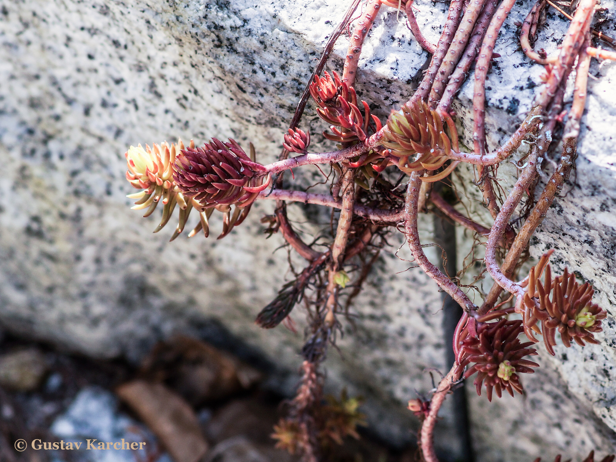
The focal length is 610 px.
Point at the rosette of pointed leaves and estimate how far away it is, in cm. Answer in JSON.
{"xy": [561, 306], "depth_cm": 14.0}
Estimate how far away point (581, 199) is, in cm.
15.4
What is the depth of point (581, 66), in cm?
14.5
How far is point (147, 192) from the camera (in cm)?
17.6
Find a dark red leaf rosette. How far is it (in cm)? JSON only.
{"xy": [220, 175], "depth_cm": 15.9}
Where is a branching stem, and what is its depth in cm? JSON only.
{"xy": [419, 249], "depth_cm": 16.5}
